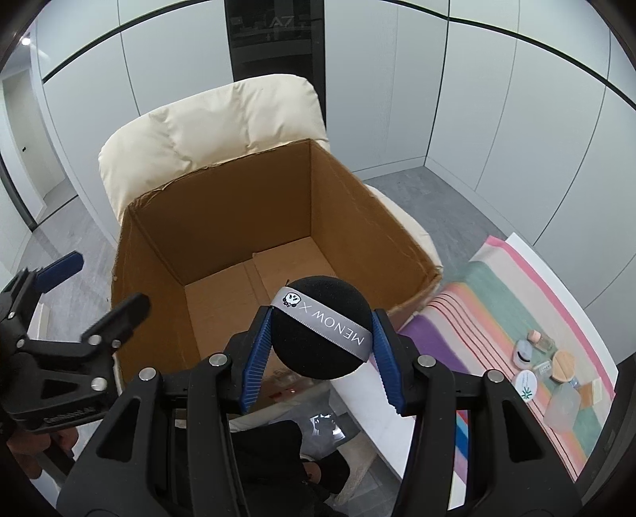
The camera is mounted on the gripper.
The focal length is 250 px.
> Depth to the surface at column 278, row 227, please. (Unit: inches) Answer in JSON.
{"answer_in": 17.5}
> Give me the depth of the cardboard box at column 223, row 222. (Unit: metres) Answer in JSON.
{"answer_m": 0.372}
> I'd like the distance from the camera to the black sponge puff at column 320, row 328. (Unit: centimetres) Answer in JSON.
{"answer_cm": 10.5}
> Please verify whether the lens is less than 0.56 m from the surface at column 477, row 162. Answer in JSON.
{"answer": false}
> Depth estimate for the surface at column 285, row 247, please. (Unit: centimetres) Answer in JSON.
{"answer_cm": 48.0}
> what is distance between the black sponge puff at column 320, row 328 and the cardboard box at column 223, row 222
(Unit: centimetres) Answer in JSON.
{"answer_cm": 31.8}
